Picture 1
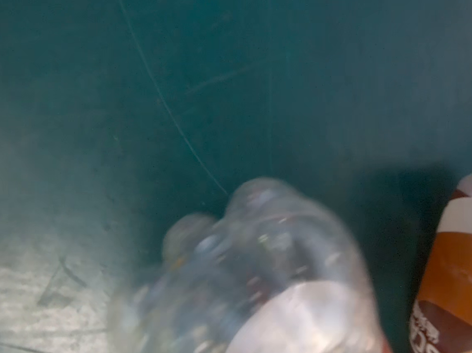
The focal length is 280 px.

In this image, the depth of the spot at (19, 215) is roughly 0.096 meters.
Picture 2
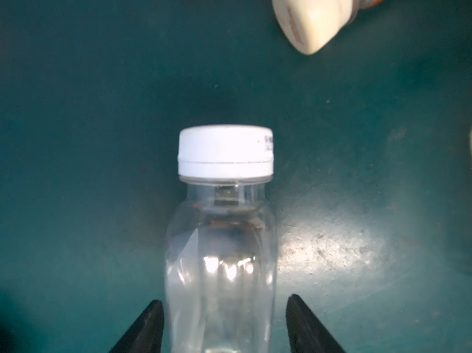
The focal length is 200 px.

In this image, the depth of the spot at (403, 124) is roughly 0.117 meters.
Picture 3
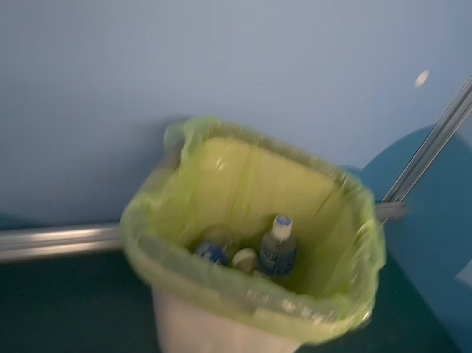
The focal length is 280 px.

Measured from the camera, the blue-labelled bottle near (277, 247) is 0.426 meters away.
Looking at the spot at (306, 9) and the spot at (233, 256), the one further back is the spot at (233, 256).
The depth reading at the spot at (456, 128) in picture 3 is 0.602 meters.
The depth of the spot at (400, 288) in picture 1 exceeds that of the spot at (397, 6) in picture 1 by 0.023 meters.
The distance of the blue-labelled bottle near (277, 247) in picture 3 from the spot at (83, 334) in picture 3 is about 0.330 meters.
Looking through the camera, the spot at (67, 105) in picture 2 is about 0.120 meters away.
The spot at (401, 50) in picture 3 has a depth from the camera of 0.468 meters.
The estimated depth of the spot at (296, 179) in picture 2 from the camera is 0.123 meters.
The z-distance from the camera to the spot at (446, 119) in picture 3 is 0.601 meters.
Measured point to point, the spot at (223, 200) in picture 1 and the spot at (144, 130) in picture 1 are 0.032 meters apart.
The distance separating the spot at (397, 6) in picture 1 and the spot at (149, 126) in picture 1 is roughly 0.097 meters.
